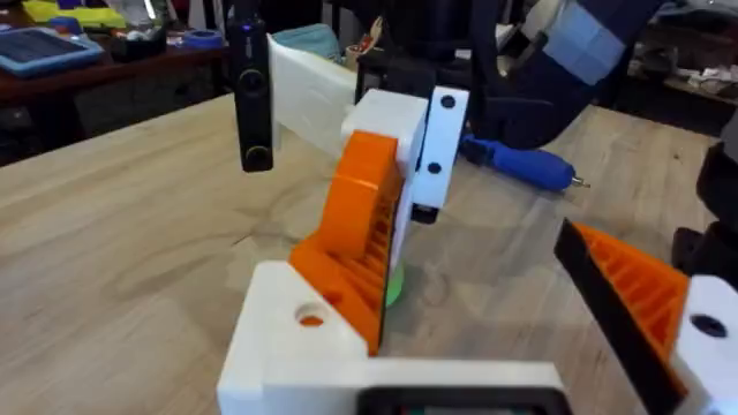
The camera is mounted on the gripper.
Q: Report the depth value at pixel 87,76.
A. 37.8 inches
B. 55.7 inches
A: A. 37.8 inches
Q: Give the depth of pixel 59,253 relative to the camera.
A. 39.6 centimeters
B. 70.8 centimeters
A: A. 39.6 centimeters
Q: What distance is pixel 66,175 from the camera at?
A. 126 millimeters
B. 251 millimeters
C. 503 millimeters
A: C. 503 millimeters
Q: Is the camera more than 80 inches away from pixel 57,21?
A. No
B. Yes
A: A. No
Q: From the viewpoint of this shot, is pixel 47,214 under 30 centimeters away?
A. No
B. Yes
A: A. No
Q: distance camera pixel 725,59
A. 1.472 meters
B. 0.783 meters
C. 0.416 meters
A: A. 1.472 meters
